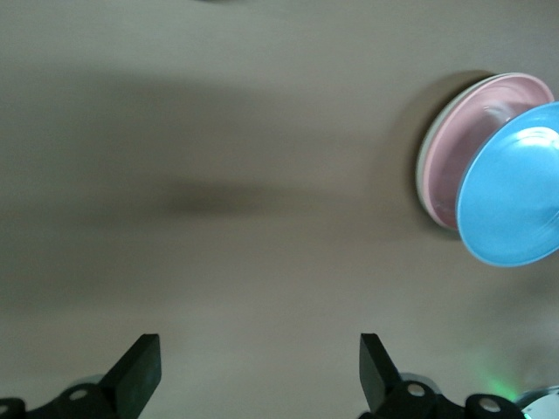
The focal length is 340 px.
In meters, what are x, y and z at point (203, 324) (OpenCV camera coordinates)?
(-0.105, 0.147, 0.447)

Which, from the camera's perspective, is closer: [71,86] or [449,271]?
[71,86]

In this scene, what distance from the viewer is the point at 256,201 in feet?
1.27

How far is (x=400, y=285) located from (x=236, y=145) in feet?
1.11

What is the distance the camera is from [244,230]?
0.40 meters

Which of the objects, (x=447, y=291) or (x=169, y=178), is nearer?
(x=169, y=178)

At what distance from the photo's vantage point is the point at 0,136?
29.1 centimetres

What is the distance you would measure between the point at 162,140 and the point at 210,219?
0.10m

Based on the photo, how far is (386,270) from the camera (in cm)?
49.5

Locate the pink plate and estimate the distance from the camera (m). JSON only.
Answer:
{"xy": [472, 140], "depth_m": 0.398}

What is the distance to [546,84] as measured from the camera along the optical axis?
41.8cm

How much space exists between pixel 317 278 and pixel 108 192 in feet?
0.92

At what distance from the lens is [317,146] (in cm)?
37.6

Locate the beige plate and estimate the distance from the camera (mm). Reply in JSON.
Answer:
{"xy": [420, 167], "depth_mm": 404}

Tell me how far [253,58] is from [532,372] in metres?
0.88

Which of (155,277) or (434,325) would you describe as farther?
(434,325)

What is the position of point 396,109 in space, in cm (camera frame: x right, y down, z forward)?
(13.0, -11.8, 38.2)

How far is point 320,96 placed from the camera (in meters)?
0.35

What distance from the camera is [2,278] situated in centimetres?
34.6

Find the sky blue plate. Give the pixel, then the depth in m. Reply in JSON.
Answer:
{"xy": [514, 188], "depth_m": 0.421}
